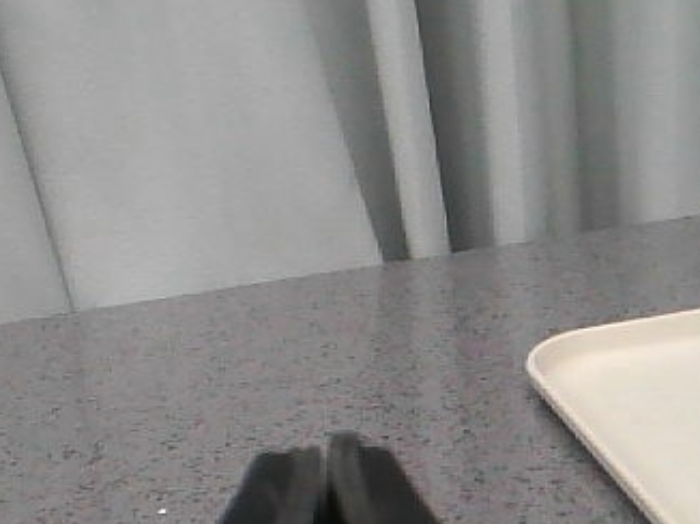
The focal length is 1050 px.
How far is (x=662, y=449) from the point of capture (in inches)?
14.27

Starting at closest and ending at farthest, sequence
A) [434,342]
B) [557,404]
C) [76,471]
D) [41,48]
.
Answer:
[557,404]
[76,471]
[434,342]
[41,48]

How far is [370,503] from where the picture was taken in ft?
0.333

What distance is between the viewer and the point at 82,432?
449mm

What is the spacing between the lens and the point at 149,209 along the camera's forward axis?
2.051 feet

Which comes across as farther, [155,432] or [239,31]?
[239,31]

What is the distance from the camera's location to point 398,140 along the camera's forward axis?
638 millimetres

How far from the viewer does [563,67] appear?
66.5 centimetres

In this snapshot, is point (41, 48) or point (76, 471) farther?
point (41, 48)

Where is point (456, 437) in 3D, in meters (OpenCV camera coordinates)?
(0.040, 0.066, 0.398)

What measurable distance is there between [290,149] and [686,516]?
360mm

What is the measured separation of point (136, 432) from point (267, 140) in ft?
0.759

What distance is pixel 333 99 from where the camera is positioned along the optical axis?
0.628 meters

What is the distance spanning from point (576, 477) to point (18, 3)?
0.416m

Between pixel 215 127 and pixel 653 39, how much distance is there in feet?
0.884

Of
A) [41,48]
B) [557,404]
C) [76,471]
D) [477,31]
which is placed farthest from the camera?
[477,31]

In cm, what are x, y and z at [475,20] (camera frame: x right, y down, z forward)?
(7.5, -14.5, 63.8)

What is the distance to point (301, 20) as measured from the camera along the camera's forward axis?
0.606m

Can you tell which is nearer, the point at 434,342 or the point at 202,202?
the point at 434,342

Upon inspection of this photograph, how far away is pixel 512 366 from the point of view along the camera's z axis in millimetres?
459

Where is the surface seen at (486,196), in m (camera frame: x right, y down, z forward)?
(0.087, -0.042, 0.673)

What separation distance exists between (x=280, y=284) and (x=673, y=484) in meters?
0.325

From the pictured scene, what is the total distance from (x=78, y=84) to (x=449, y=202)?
23.9 cm
